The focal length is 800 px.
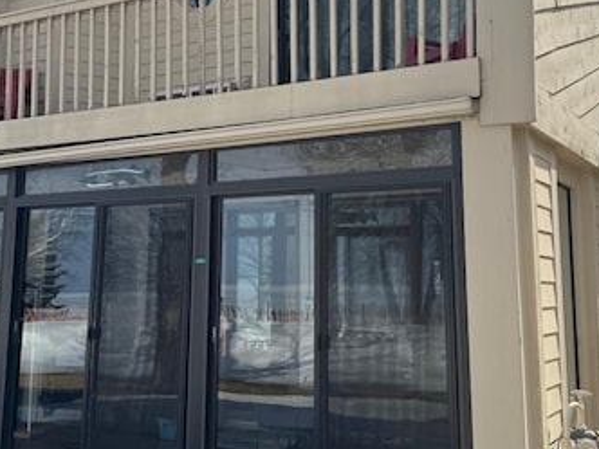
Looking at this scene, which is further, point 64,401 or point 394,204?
point 64,401

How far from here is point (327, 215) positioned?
16.6 feet

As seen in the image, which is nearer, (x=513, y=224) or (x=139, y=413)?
(x=513, y=224)

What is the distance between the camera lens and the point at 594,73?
20.3ft

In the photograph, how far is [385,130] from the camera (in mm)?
4884

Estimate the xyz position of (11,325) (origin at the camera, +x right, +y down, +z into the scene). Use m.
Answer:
(-2.27, 0.79, 6.39)

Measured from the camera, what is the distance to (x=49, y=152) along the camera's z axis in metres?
6.24

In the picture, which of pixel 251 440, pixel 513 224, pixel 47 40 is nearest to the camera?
pixel 513 224

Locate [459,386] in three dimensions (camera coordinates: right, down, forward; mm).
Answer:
(889, 895, 4523)

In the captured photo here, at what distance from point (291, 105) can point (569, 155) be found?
206 cm

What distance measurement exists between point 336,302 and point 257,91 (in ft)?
4.92

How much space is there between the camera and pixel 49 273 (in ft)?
20.9

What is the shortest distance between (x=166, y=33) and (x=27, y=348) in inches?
106

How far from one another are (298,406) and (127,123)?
2413mm

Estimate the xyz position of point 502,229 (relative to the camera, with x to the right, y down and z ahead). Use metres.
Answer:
(1.13, 0.03, 4.43)

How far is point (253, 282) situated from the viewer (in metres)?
5.39

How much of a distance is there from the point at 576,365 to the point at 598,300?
0.54 meters

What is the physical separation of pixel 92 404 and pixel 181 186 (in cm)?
170

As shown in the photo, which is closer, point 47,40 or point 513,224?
point 513,224

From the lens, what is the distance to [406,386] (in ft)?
15.5

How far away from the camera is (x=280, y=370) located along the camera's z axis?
17.0 feet

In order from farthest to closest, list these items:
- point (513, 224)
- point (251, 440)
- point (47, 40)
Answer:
point (47, 40) → point (251, 440) → point (513, 224)

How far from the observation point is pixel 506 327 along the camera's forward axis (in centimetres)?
439
